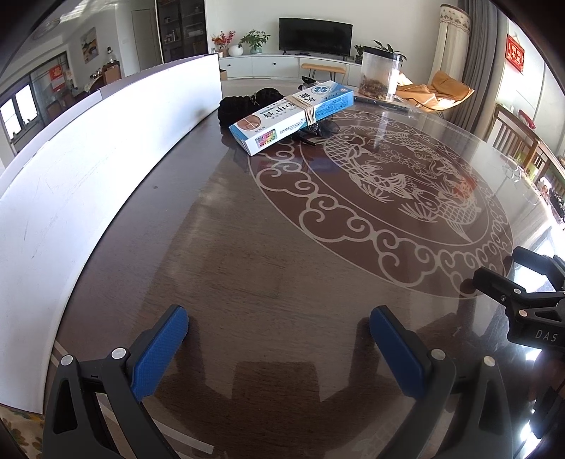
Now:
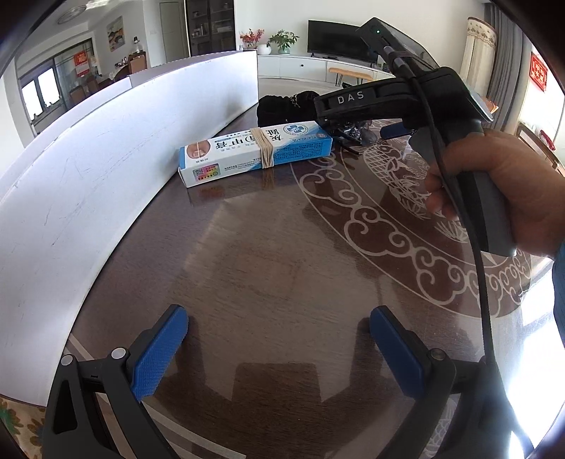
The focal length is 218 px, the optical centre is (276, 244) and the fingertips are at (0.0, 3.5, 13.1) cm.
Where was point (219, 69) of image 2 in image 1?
[183, 75]
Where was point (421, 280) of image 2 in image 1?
[384, 263]
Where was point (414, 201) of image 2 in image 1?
[376, 185]
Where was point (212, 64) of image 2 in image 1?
[176, 70]
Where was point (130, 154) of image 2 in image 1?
[96, 167]
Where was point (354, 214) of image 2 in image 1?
[310, 203]
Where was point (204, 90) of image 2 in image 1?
[169, 97]
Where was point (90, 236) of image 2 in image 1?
[66, 246]
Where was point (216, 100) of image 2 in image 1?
[181, 106]
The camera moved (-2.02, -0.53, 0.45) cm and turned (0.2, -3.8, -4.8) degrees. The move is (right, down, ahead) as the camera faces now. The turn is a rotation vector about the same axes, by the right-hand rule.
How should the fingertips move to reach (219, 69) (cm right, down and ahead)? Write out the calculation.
Same point in image 1: (183, 75)
Lens distortion: too large to triangulate
Depth by eye: about 18.5 cm
Right of the camera: about -6.7 cm
Down from the camera: about -20.4 cm
From the fingertips = (right, down, depth) - fingertips = (-6.7, -20.4, 18.5) - (0.0, 3.5, 13.1) = (-6.7, -23.9, 5.4) cm
Between the fingers? no
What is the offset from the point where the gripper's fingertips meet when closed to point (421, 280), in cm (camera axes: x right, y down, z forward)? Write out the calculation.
Same point in image 1: (384, 263)
Lens distortion: too large to triangulate
Depth by eye: about 12.6 cm
Right of the camera: about 10.1 cm
Down from the camera: about 2.5 cm
From the fingertips = (right, down, depth) - fingertips = (10.1, 2.5, 12.6) - (0.0, 3.5, 13.1) = (10.1, -1.0, -0.5) cm
Between the fingers? no
